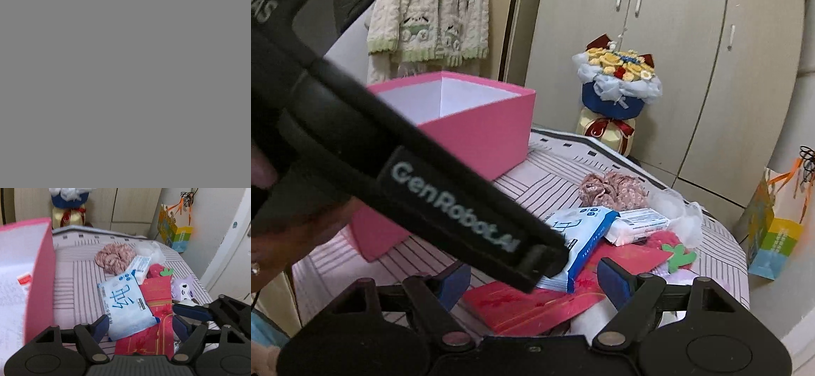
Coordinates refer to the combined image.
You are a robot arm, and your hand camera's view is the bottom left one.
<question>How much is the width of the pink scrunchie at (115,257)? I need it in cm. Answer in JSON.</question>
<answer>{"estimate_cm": 8.1}</answer>
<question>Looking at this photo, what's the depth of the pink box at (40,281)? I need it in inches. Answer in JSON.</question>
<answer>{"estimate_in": 5.9}</answer>
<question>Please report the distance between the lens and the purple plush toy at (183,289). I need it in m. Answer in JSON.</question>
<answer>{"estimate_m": 0.279}</answer>
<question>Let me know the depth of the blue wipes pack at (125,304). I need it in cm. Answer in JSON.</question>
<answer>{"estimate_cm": 22.6}</answer>
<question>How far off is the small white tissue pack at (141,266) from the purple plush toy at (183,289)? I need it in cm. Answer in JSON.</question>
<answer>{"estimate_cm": 10.5}</answer>
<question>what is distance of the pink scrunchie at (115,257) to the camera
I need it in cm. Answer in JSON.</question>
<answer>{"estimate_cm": 30.5}</answer>
